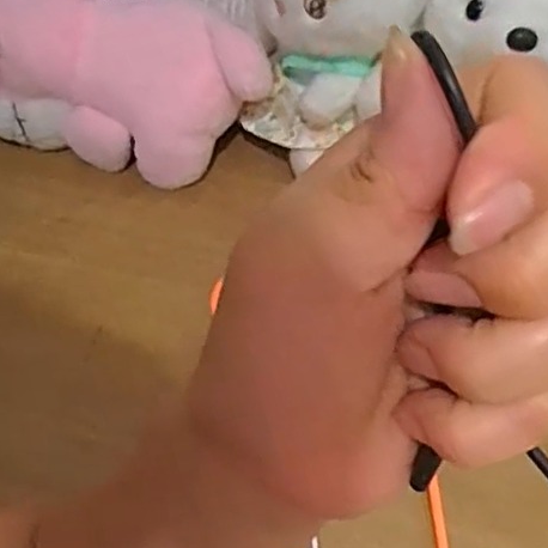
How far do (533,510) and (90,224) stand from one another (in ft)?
1.18

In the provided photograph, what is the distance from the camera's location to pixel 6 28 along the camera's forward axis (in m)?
0.52

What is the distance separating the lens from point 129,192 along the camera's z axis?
58.4 centimetres

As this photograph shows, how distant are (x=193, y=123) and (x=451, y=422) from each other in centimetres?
42.0

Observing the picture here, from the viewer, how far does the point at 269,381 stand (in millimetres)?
163

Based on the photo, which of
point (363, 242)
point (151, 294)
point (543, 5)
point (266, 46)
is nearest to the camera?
point (363, 242)

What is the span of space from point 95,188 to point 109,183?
1.2 centimetres

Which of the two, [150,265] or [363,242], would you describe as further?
[150,265]

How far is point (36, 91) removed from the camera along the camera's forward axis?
545 mm

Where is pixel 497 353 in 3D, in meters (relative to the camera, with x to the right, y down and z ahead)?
(0.045, 0.016, 0.153)

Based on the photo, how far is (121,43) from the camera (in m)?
0.53

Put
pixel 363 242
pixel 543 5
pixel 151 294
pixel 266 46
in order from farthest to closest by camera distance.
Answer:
pixel 266 46, pixel 151 294, pixel 543 5, pixel 363 242

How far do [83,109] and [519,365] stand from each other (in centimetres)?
46.6

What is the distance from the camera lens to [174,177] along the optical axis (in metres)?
0.57

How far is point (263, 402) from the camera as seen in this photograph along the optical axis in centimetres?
16.6

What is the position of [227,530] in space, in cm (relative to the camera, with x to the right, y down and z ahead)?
(-1.3, 7.0, 20.7)

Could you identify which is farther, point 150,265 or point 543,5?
point 150,265

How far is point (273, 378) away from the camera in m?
0.16

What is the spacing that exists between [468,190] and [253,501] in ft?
0.34

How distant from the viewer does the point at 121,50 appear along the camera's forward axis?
0.53m

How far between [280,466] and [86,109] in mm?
435

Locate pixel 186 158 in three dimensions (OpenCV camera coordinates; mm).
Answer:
(-66, -87, 559)

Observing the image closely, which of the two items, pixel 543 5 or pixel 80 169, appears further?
pixel 80 169
